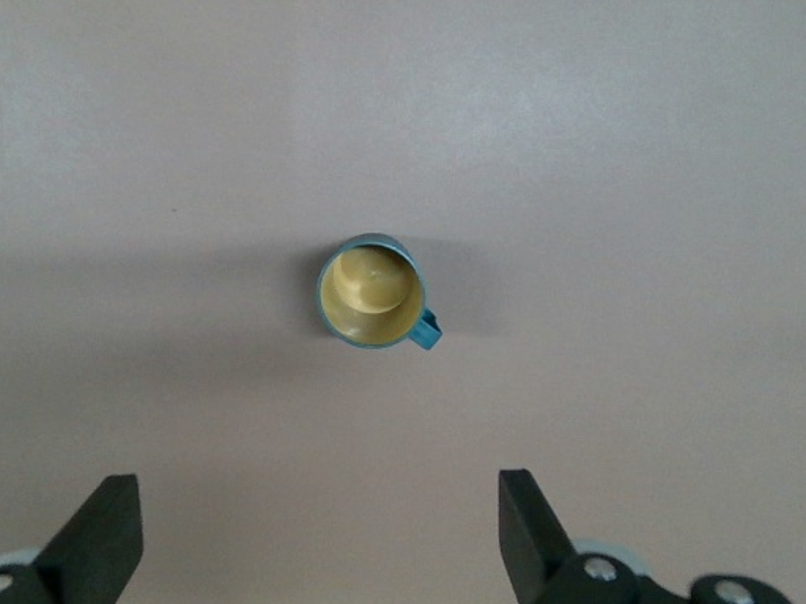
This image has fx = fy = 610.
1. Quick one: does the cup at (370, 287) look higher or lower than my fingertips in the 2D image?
Higher
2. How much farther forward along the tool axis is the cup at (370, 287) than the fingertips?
About 38.9 centimetres
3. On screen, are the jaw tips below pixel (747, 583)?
No
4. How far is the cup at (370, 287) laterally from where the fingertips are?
2.2 centimetres to the right
